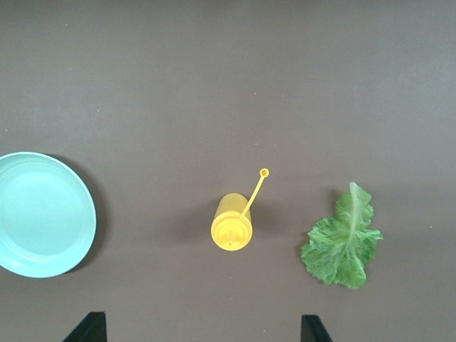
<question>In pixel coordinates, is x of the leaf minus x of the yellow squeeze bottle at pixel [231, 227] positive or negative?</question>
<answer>Positive.</answer>
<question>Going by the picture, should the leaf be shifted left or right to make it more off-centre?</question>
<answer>Right.</answer>
